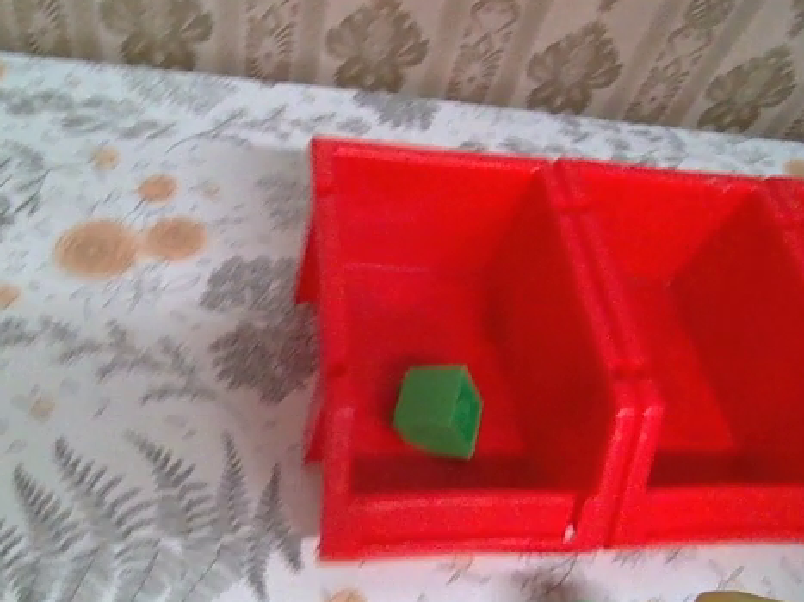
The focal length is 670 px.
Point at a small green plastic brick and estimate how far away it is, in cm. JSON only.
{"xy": [439, 405], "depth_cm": 30.1}
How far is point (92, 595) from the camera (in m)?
0.27
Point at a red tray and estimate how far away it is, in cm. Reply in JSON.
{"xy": [677, 399], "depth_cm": 35.9}
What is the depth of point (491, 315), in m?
0.36
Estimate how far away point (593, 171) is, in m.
0.32
